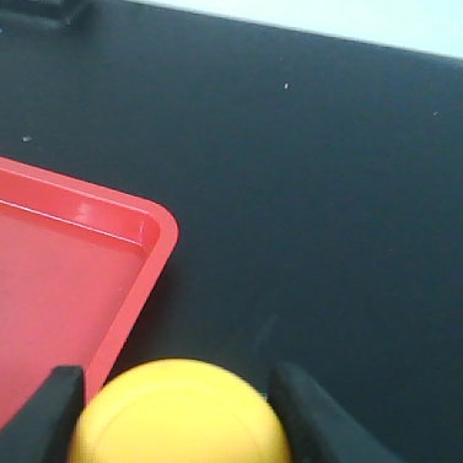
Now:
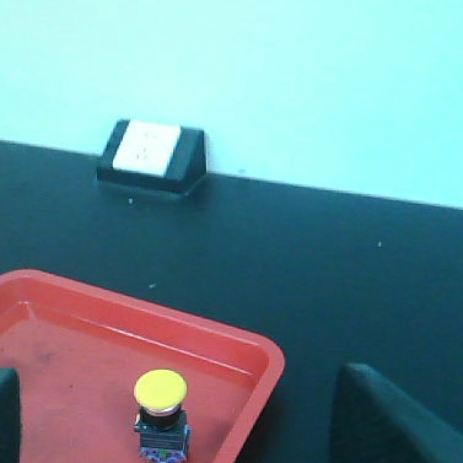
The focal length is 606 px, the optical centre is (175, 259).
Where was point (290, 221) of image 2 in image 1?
[189, 58]
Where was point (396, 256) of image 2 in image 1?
[303, 100]
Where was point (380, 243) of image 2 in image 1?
[286, 85]
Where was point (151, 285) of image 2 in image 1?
[25, 138]
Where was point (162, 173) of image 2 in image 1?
out of view
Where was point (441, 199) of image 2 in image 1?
[355, 32]
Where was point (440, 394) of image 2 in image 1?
[341, 258]
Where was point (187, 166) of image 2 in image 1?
out of view
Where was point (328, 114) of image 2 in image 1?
out of view
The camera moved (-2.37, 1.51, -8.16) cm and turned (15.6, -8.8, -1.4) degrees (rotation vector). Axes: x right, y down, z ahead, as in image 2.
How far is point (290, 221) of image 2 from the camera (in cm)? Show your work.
In image 1: (189, 58)
Lens distortion: small
With the camera's turn undone = (189, 58) rotated by (-15.6, 8.8, 1.4) degrees = (283, 230)
Shift in y = 230 − 221 = 9 px, too small to triangulate
Depth by eye ≈ 80.5 cm
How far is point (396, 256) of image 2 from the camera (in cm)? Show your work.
In image 1: (303, 100)
Lens distortion: small
With the camera's turn undone = (303, 100) rotated by (-15.6, 8.8, 1.4) degrees = (401, 270)
Shift in y = 270 − 256 = 14 px
Pixels from centre = 270 − 259 = 11 px
Depth = (focal length × move down − pixels from centre × move ahead) / shift = (606 × 1.51 − 11 × (-8.16)) / 14 = (915.06 − (-89.76)) / 14 = 1004.82 / 14 = 71.8 cm
